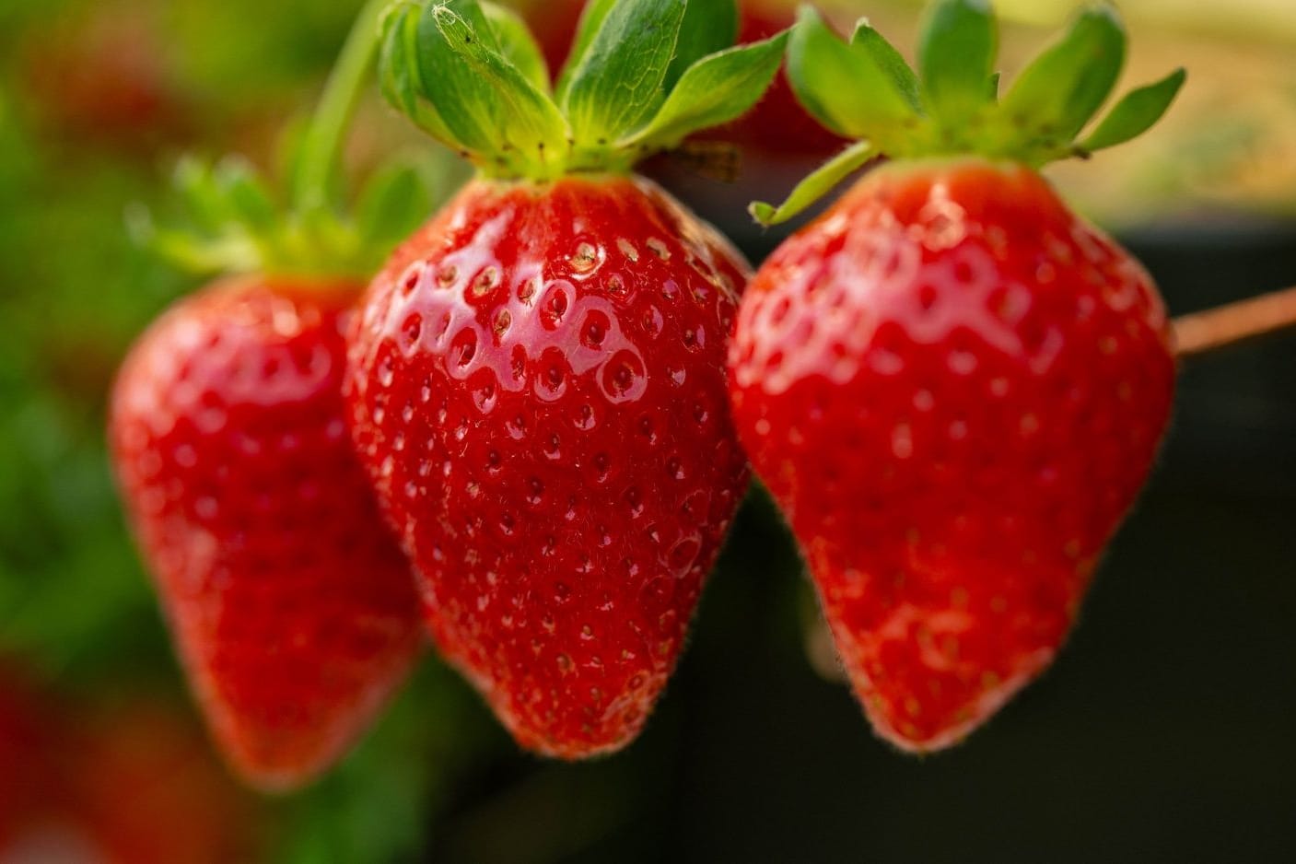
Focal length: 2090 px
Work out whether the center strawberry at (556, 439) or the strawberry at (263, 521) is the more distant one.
strawberry
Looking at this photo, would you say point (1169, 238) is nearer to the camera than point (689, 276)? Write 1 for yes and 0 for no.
0
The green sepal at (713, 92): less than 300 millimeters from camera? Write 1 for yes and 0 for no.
1
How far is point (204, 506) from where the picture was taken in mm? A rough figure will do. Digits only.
197
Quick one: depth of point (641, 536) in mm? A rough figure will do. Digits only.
153
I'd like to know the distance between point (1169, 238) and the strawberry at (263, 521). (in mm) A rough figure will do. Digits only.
130
